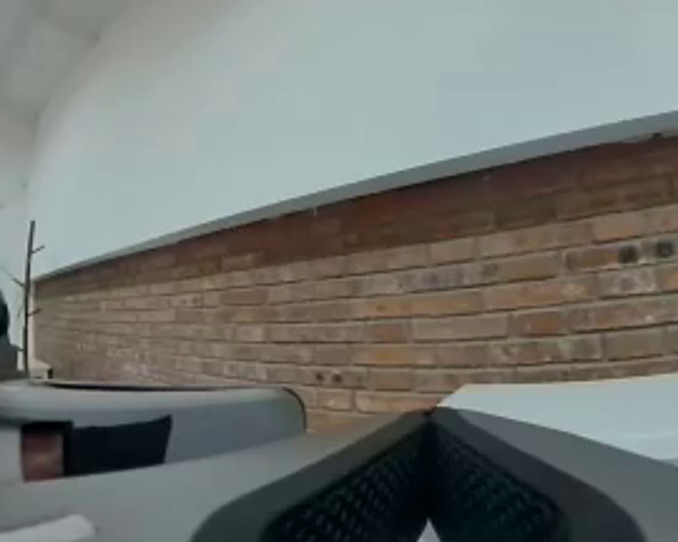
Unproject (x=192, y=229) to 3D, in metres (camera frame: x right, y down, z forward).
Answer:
(-0.489, -0.130, 1.266)

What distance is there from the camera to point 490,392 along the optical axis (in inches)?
19.96

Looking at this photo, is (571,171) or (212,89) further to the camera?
(212,89)

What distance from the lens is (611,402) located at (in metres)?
0.35

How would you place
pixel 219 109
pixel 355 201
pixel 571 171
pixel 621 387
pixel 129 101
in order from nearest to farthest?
pixel 621 387 < pixel 571 171 < pixel 355 201 < pixel 219 109 < pixel 129 101

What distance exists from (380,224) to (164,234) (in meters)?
0.84

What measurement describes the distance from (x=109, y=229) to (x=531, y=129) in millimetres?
1811

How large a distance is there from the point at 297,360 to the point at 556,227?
2.549 feet

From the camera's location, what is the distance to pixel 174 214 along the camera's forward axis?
132.3 cm

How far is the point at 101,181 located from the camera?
1862 millimetres

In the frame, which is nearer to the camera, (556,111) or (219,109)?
(556,111)

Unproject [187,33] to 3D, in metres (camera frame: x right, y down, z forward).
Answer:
(-0.700, -0.986, 1.463)

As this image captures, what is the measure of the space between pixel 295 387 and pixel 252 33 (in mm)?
1127

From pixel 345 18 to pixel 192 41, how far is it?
857mm

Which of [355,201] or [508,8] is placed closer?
[508,8]

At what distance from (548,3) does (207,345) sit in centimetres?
144.1

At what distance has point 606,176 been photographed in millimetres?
609

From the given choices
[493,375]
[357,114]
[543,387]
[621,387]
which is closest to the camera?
[621,387]

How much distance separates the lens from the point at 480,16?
0.66 m

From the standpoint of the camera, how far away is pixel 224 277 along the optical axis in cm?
133.4

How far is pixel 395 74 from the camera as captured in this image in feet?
2.58

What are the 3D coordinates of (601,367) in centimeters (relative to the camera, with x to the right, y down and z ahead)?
(49.1, 20.1, 60.8)

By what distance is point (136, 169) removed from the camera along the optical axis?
1579 mm
